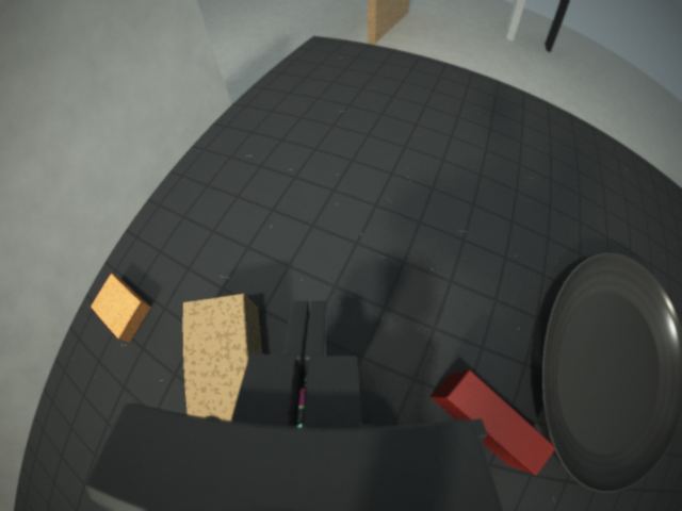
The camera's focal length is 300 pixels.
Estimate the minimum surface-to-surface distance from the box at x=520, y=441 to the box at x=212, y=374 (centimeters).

11.1 centimeters

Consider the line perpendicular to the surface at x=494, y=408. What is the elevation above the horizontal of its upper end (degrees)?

90°

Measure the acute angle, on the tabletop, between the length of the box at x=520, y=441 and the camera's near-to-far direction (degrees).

40°

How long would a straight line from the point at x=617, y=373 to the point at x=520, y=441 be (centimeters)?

14.3 centimeters

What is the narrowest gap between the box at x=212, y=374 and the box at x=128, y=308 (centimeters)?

5.5 centimeters

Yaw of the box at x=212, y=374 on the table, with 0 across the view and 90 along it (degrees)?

81°

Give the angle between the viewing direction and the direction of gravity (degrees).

26°

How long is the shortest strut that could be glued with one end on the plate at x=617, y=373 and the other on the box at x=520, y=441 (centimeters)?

0.8 centimeters

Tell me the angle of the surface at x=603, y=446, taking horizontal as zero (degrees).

0°

